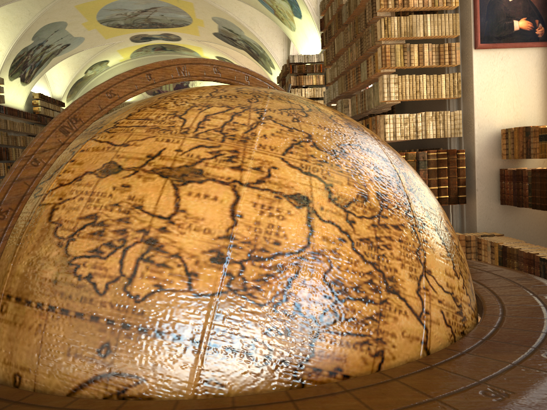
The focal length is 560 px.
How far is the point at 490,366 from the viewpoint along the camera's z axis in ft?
2.20

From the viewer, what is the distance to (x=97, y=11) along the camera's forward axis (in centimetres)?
2125

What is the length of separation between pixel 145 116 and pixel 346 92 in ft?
23.8

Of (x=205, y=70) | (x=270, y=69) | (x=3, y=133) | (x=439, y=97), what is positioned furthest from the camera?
(x=270, y=69)

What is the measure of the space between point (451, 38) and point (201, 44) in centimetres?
2284

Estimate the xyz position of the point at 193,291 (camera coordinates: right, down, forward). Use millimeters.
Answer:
(-93, 101, 656)

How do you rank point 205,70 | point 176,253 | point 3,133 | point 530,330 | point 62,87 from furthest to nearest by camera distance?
point 62,87, point 3,133, point 205,70, point 530,330, point 176,253

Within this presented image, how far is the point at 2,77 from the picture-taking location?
68.9 ft

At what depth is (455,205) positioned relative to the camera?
6.41 m

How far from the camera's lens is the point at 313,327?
0.66 meters

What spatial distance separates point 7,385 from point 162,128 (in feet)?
1.29

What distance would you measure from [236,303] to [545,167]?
618 centimetres

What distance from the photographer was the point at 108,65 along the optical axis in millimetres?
29850

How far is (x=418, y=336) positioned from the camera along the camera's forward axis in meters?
0.73

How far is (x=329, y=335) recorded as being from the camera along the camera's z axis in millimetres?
668

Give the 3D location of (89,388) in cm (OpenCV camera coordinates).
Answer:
(-22, 21, 66)

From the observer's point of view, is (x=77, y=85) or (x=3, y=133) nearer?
(x=3, y=133)

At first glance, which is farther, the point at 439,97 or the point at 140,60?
the point at 140,60

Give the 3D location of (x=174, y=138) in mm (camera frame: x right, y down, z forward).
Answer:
(-137, -92, 776)

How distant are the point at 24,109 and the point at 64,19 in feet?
17.8

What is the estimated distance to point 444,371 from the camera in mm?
664

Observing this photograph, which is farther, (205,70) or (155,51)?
(155,51)

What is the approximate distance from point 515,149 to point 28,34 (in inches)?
765
